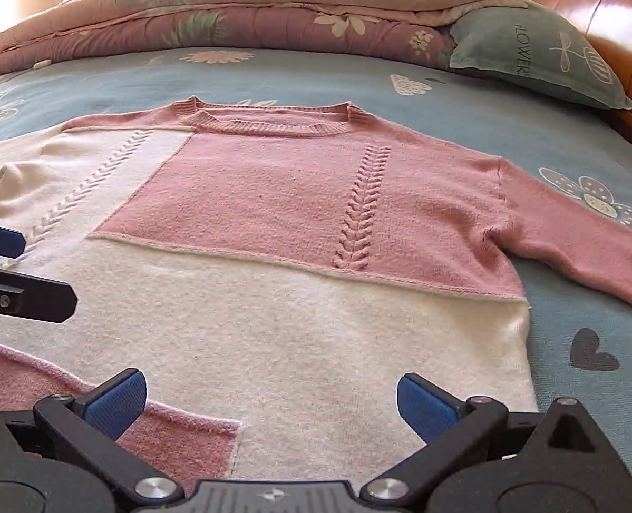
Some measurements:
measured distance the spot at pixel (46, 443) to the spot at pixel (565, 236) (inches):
13.7
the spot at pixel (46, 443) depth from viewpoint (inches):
2.6
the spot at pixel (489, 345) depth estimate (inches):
7.5
